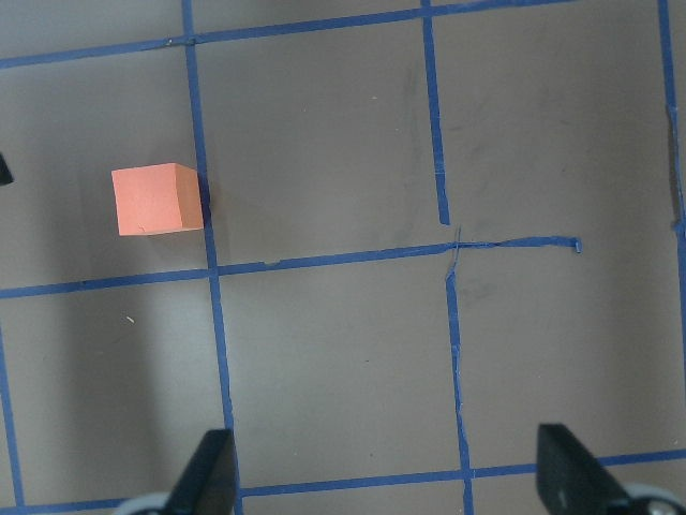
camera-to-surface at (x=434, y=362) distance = 51.4 cm
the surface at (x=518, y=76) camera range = 49.5 cm
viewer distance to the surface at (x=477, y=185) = 50.3 cm
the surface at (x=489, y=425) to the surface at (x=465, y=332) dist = 10.1 cm
